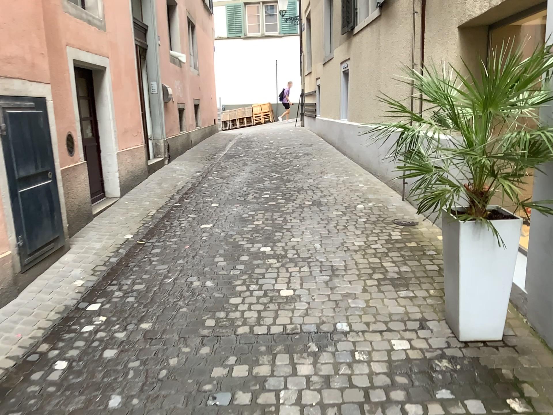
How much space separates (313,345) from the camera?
2588mm

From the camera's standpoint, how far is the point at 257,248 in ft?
13.5

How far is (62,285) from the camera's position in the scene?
3441mm

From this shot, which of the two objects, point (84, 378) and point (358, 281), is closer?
point (84, 378)

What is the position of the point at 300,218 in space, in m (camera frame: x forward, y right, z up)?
(4.98, 0.31, -0.11)

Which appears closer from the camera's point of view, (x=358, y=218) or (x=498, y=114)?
(x=498, y=114)

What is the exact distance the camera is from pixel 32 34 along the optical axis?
355cm

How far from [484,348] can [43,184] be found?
131 inches

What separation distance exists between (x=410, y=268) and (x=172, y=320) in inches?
72.0

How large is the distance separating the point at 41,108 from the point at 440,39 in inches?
145

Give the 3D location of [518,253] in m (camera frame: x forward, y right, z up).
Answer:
(2.76, 1.49, -0.27)

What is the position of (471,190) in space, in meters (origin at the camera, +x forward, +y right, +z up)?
(2.18, 0.95, 0.08)

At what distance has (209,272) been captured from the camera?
12.0 ft

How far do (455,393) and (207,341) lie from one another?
1.35 meters

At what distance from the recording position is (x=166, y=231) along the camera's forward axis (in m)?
4.84

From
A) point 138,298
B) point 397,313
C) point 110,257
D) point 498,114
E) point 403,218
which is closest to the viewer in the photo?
point 498,114

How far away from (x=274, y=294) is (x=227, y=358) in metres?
0.80

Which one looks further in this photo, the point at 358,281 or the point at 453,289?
the point at 358,281

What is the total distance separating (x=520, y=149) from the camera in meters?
2.15

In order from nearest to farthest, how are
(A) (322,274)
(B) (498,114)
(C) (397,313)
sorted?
1. (B) (498,114)
2. (C) (397,313)
3. (A) (322,274)

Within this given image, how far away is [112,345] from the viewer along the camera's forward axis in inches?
106

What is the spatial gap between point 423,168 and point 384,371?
1068 millimetres

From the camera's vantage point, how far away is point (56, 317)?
2998 millimetres
